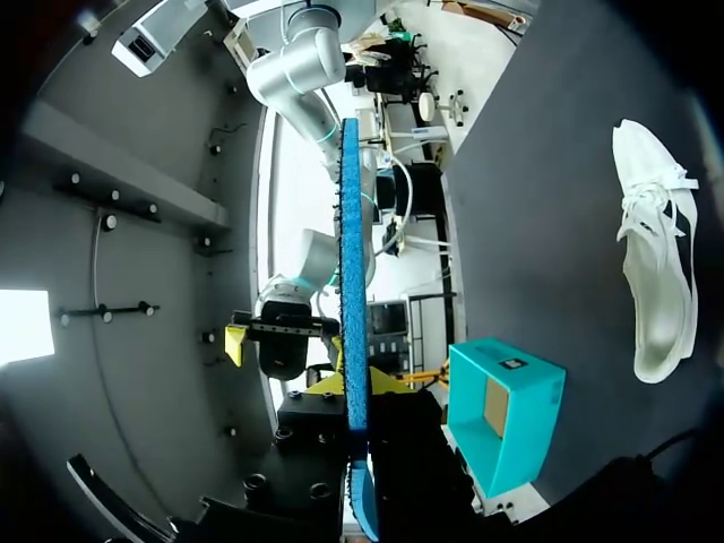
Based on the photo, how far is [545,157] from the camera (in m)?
0.311

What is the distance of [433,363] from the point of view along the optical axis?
3107 millimetres

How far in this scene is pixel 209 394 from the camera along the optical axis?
244.5 cm

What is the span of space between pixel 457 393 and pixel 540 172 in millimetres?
660

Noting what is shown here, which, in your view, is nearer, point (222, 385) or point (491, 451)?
point (491, 451)

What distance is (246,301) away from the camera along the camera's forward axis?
296.0cm

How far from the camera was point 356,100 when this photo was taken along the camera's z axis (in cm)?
340.4

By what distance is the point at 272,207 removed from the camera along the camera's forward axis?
10.796ft

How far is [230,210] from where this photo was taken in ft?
9.809

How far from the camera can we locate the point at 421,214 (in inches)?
88.36

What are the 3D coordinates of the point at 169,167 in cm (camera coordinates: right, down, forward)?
(-221.9, -127.4, 189.3)

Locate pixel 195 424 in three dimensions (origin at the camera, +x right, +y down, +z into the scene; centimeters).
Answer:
(-199.1, 178.0, 195.8)

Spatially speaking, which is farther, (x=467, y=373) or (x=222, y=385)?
(x=222, y=385)

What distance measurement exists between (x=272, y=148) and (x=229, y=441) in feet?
14.497

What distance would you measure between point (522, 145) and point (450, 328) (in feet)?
10.049

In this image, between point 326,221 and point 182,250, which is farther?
point 326,221

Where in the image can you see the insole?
(352, 260)

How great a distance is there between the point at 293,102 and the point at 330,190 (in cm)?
307.0
